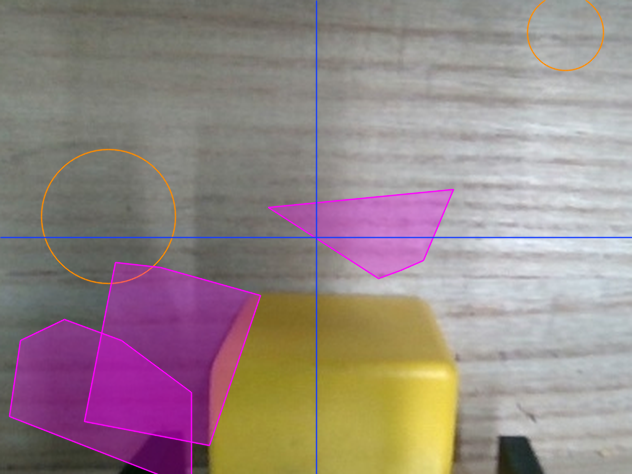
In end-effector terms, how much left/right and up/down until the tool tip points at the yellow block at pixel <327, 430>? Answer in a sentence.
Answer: Translate 0 inches left and 1 inch up.
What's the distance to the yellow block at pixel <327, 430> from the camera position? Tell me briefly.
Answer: Roughly 5 inches from the viewpoint.
